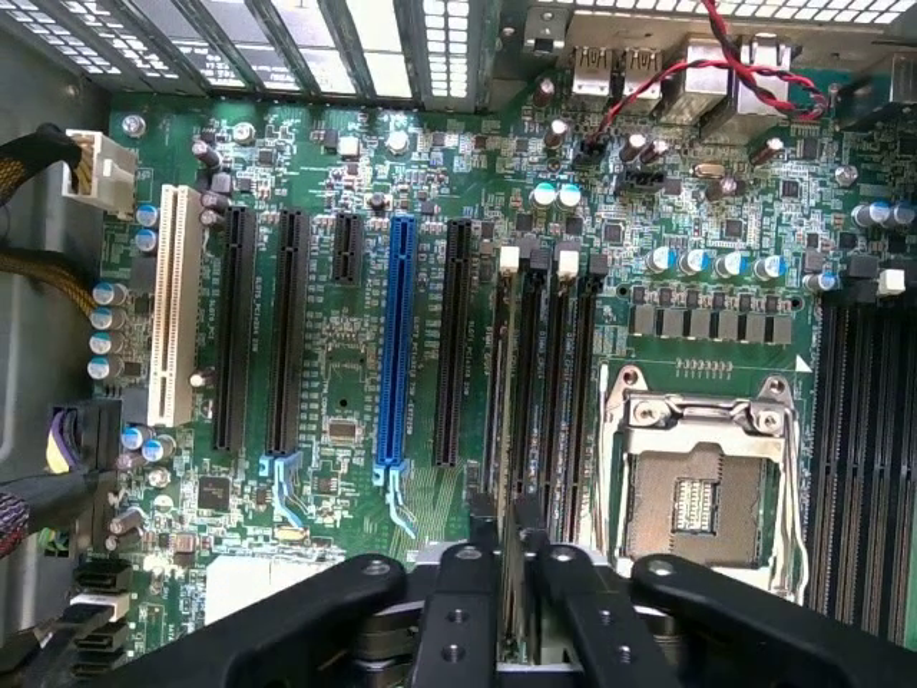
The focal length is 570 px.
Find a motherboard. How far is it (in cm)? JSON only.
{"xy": [387, 316], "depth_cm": 20.5}
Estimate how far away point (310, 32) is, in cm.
16.6
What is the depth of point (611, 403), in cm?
21.1
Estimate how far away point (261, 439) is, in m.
0.213
